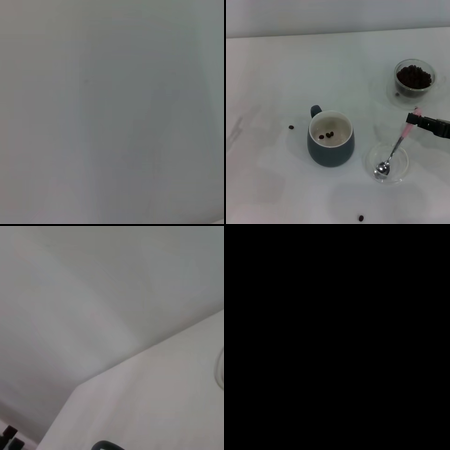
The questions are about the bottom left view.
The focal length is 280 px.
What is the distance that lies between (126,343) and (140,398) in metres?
0.184

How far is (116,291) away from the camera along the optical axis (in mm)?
553

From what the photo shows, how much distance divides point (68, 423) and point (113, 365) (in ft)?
0.600

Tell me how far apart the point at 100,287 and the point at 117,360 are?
21.5 cm

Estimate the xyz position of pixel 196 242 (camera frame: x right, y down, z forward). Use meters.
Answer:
(0.129, -0.146, 0.431)

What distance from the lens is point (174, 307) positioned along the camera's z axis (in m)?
0.530

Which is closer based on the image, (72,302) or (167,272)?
(167,272)

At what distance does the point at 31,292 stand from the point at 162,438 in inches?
16.90

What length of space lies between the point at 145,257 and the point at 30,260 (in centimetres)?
23.7

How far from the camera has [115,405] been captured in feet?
1.827

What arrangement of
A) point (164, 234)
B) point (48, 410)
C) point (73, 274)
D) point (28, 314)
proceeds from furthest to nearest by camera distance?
1. point (48, 410)
2. point (28, 314)
3. point (73, 274)
4. point (164, 234)

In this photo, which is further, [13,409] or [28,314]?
[13,409]

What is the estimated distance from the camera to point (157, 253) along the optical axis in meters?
0.466

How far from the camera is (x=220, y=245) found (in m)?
0.422

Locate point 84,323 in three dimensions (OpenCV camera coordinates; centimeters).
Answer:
(-6.4, -3.3, 65.3)

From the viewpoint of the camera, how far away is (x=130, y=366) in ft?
2.075

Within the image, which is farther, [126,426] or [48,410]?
[48,410]

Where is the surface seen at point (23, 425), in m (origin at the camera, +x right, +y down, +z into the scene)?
(-0.377, 0.373, 1.229)

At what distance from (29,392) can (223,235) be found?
809 millimetres

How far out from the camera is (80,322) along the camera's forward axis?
65.5 cm

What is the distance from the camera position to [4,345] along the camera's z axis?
826 mm

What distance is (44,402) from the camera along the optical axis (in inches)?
39.57

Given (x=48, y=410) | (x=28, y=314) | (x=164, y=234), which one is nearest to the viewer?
(x=164, y=234)
